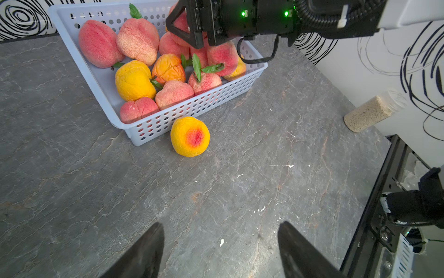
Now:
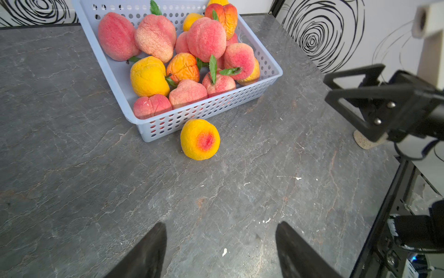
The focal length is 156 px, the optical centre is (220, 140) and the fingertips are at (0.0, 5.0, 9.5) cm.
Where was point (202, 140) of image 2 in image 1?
[191, 136]
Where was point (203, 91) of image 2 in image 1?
[188, 90]
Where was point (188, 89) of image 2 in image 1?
[173, 89]
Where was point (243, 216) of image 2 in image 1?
[238, 207]
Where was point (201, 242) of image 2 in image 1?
[198, 235]
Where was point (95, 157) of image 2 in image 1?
[88, 163]
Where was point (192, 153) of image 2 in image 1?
[182, 150]
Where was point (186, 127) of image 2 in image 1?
[174, 126]
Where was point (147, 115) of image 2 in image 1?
[134, 119]
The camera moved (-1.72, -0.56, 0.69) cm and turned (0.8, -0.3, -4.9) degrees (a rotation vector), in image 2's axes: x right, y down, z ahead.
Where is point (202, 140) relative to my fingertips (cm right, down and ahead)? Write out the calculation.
In image 1: (191, 136)
Lens distortion: small
Corrected for the turn = (191, 136) rotated by (-0.8, 0.3, 4.9) degrees = (192, 136)
Shift in x = 192 − 202 = -10 px
Pixels from centre = 192 − 220 = -28 px
Depth = (focal length × move right − pixels from centre × move ahead) / shift = (156 × (-1.72) − (-28) × 0.69) / (-10) = (-268.32 − (-19.32)) / (-10) = -249 / (-10) = 24.9 cm
Right of the camera = (x − centre x) × depth / focal length = (202 − 220) × 24.9 / 156 = -2.9 cm
Down from the camera = (y − centre y) × depth / focal length = (140 − 140) × 24.9 / 156 = 0.0 cm
From the fingertips = (right, down, depth) − fingertips = (-2.9, 0.0, 24.9) − (0.0, 5.0, 9.5) = (-2.9, -5.0, 15.4) cm
Would the fingertips close on that exact spot? no
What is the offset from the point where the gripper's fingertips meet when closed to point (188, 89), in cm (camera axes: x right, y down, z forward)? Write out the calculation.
In image 1: (173, 89)
Lens distortion: small
Corrected for the turn = (173, 89) rotated by (-0.8, 0.3, 4.9) degrees = (179, 88)
Shift in x = 179 − 188 = -9 px, too small to triangulate
Estimated depth ≈ 27.8 cm
Right of the camera ≈ -5.7 cm
Down from the camera ≈ -8.6 cm
From the fingertips = (right, down, depth) − fingertips = (-5.7, -8.6, 27.8) − (0.0, 5.0, 9.5) = (-5.7, -13.6, 18.3) cm
Would the fingertips close on that exact spot? no
